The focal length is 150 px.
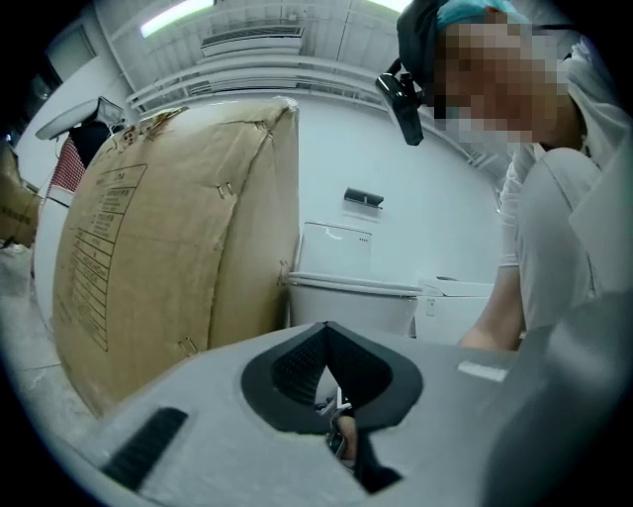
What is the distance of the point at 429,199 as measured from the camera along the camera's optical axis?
126.4 centimetres

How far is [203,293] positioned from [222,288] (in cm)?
1.5

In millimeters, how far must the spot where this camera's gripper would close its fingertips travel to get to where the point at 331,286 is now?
149

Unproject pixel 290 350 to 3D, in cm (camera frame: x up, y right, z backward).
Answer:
(-5.3, -1.7, -7.0)

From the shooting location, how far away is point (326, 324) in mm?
102

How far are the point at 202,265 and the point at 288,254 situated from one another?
1.231 feet

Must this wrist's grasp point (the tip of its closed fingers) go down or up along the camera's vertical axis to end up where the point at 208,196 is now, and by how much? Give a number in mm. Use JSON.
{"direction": "up", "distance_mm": 99}

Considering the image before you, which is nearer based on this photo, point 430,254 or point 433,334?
point 433,334

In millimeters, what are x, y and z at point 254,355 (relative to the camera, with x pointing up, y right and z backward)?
(-53, -34, -63)

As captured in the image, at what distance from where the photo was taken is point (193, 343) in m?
0.08

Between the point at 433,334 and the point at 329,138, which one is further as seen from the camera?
the point at 329,138

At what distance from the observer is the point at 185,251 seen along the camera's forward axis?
92 millimetres

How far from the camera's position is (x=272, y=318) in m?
0.30

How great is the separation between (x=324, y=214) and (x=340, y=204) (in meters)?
0.15

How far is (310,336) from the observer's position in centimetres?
8.8

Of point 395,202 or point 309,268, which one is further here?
point 395,202

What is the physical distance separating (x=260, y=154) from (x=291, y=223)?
0.29 metres

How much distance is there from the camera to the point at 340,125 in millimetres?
1338

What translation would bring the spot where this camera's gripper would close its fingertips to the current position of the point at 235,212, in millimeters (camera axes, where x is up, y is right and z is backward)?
(86, -81, -5)

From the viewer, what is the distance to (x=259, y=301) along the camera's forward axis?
0.673 feet

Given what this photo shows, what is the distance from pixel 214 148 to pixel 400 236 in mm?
1239

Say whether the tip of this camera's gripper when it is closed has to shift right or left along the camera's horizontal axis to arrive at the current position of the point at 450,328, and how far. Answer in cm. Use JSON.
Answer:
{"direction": "right", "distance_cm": 68.4}

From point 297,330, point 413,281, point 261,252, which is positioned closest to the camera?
point 297,330

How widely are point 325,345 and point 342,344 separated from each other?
1.9 cm

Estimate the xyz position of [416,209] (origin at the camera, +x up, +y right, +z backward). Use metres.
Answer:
(0.375, 0.864, -1.205)

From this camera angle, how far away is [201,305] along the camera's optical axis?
0.09 m

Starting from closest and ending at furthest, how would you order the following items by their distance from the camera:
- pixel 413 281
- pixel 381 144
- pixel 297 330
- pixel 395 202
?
pixel 297 330 < pixel 413 281 < pixel 395 202 < pixel 381 144
